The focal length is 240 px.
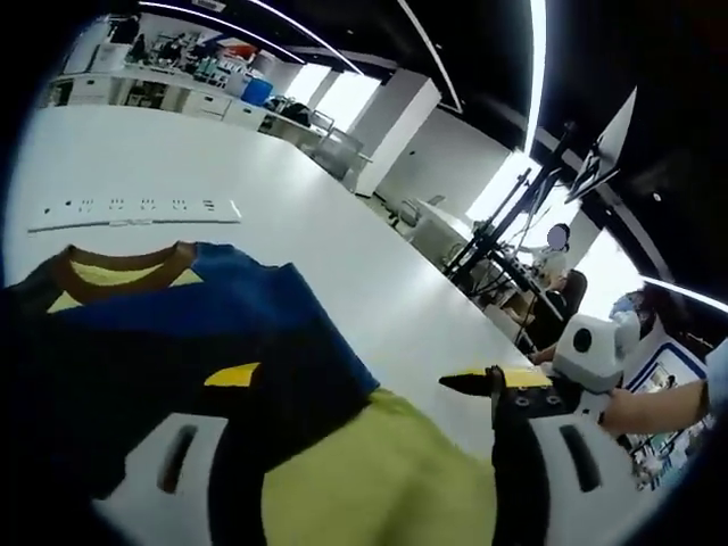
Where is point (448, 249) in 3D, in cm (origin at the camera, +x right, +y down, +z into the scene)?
(70.3, -17.4, 222.5)

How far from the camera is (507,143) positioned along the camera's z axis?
361.9cm

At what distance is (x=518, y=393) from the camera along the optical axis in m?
0.07

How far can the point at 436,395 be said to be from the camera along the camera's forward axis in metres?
0.22

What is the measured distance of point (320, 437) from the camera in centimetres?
12.2

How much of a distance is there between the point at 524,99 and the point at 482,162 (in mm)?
1773

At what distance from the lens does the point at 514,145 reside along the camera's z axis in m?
3.57

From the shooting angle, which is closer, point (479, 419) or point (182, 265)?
point (182, 265)

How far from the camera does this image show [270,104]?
5.666 feet

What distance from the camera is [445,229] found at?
1912 millimetres

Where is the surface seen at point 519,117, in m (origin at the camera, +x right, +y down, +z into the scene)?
(2.298, -2.394, 2.761)

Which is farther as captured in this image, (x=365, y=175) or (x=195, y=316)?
(x=365, y=175)

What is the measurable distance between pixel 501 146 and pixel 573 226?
2.07 meters

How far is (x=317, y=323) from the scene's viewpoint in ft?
0.63

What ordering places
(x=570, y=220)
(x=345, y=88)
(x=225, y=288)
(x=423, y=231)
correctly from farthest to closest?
1. (x=345, y=88)
2. (x=570, y=220)
3. (x=423, y=231)
4. (x=225, y=288)

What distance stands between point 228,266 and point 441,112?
17.190 feet

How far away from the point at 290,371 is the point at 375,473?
0.308 feet

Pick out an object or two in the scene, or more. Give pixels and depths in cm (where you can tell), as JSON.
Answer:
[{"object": "long white strip", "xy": [137, 209]}, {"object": "garment", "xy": [193, 330], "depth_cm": 12.0}, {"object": "yellow-green sheet", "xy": [387, 478]}, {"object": "white table", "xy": [375, 273], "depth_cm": 36.8}]
